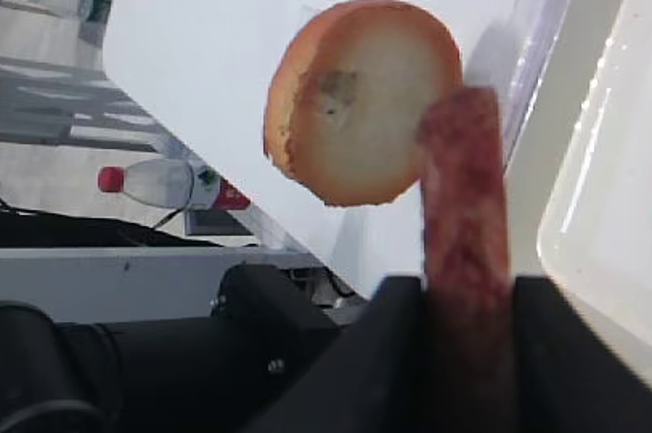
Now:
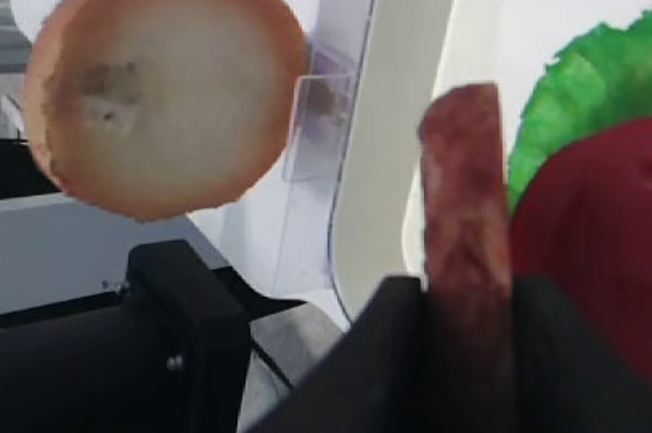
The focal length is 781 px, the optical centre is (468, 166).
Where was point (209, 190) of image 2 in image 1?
[376, 188]
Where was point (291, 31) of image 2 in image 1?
[455, 68]
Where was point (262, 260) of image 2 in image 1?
[376, 269]
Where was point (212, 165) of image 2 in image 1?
[384, 167]
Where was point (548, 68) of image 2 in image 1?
out of view
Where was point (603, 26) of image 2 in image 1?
out of view
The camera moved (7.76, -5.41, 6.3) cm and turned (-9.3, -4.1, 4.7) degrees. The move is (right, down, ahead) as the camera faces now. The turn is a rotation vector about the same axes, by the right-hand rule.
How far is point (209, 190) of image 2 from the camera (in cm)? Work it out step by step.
In image 1: (376, 188)
Lens distortion: small
With the camera's turn undone = (376, 188) rotated by (9.3, 4.1, -4.7) degrees = (429, 66)
Shift in x = 429 - 209 = 220 px
Pixels from centre = 429 - 468 = -39 px
Depth = (focal length * move right - pixels from centre * move ahead) / shift = (781 * 7.76 - (-39) * 6.3) / 220 = (6060.56 - (-245.7)) / 220 = 6306.26 / 220 = 28.7 cm
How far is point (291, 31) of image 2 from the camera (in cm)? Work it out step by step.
In image 1: (455, 68)
Lens distortion: small
With the camera's turn undone = (455, 68) rotated by (9.3, 4.1, -4.7) degrees = (498, -66)
Shift in x = 498 - 291 = 207 px
Pixels from centre = 498 - 468 = 30 px
Depth = (focal length * move right - pixels from centre * move ahead) / shift = (781 * 7.76 - 30 * 6.3) / 207 = (6060.56 - 189) / 207 = 5871.56 / 207 = 28.4 cm
